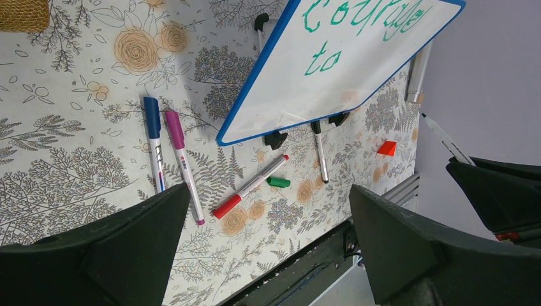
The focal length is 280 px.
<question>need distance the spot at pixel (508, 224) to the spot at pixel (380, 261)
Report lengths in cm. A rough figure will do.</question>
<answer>27cm</answer>
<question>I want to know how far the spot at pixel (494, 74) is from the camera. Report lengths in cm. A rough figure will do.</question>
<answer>65cm</answer>
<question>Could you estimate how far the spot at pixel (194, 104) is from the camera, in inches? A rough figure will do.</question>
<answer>12in</answer>
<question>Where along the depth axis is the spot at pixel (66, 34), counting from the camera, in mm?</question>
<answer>223mm</answer>
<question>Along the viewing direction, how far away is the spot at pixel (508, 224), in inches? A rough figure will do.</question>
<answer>11in</answer>
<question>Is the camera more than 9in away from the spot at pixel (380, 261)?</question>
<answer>no</answer>
